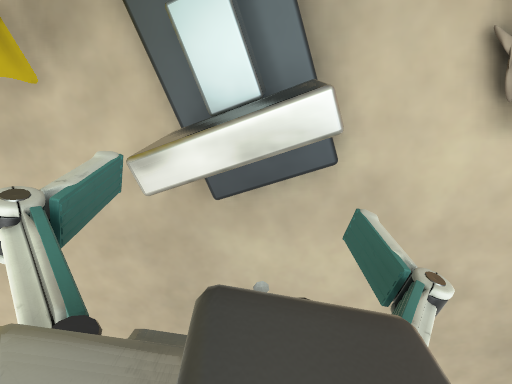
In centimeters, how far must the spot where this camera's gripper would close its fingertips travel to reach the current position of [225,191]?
14.9

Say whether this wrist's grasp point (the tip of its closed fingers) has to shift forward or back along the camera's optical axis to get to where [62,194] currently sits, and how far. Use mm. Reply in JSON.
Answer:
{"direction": "back", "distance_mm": 64}

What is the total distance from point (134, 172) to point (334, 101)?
134mm

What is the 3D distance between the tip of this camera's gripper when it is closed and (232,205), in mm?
197

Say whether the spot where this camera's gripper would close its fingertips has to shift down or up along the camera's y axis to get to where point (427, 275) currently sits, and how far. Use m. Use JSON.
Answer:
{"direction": "down", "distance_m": 0.033}

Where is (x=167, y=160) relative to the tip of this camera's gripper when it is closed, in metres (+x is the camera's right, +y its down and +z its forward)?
(-0.048, -0.025, 0.005)

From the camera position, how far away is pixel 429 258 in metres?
0.38

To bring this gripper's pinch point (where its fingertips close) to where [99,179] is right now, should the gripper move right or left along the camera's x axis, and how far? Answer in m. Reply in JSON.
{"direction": "left", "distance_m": 0.067}

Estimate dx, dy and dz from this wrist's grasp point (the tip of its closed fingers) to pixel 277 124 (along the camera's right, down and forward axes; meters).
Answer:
(0.021, -0.044, -0.011)

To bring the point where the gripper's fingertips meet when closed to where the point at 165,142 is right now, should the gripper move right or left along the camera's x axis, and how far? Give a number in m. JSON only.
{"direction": "left", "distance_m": 0.051}

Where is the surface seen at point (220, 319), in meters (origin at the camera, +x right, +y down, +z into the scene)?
(-0.004, 0.014, 0.031)

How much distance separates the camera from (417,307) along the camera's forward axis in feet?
0.34

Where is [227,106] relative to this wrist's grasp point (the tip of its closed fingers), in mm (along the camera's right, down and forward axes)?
(-15, -76, 58)

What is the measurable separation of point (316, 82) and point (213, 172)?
0.09 m

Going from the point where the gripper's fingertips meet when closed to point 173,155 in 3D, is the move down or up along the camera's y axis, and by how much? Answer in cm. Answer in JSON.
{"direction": "up", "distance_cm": 2.8}

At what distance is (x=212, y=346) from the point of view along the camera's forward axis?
28 mm

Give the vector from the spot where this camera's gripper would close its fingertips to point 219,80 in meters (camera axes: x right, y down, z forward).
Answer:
(-0.021, -0.095, 0.050)

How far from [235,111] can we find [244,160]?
0.181 feet

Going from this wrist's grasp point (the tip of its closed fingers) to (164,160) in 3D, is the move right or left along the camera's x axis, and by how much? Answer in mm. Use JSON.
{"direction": "left", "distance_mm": 50}

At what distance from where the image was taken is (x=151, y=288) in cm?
44.2
